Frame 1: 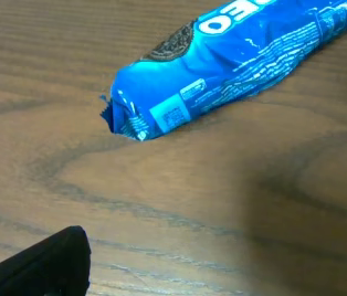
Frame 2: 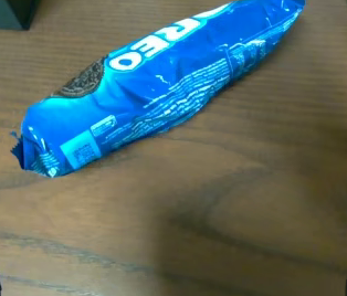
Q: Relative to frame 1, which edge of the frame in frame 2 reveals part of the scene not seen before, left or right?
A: right
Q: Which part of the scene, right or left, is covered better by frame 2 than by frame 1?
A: right
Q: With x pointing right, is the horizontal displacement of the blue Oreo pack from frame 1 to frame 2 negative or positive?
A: negative
